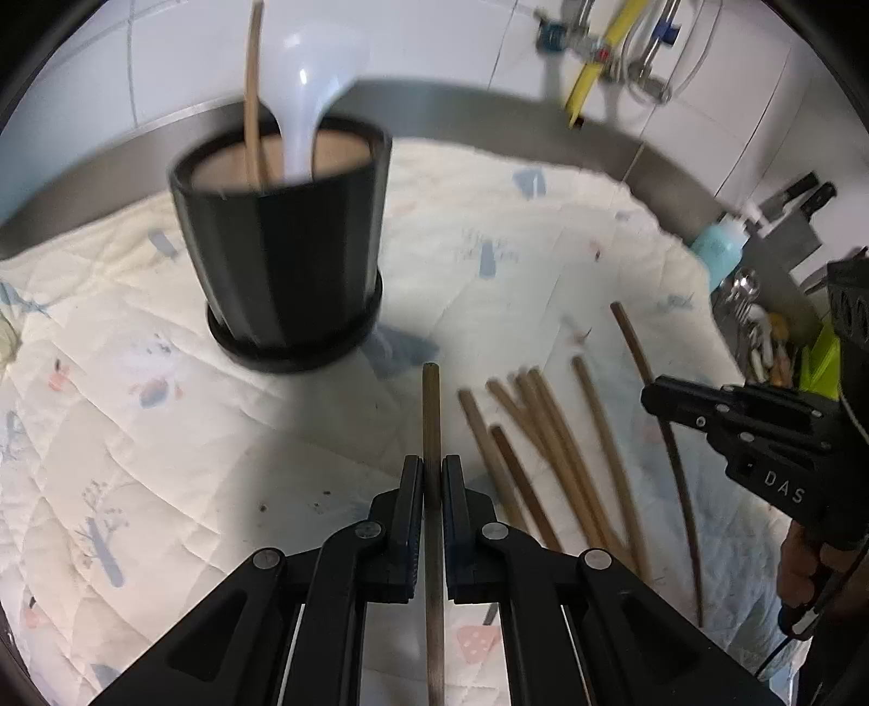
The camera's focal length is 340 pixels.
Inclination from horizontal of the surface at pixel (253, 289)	90 deg
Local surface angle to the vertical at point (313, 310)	1 deg
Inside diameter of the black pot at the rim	0.088 metres
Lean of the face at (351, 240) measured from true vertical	1 deg
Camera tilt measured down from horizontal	54 deg
